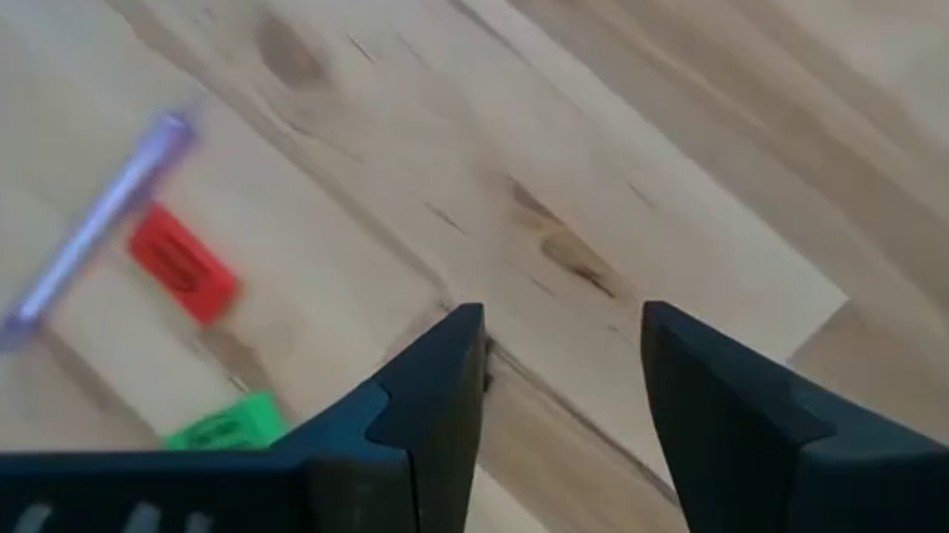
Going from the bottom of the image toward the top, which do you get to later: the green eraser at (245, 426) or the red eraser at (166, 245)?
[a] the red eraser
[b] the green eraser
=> a
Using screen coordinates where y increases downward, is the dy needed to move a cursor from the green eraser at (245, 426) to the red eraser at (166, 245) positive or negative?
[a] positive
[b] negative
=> b
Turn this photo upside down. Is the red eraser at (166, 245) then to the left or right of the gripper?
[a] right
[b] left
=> a
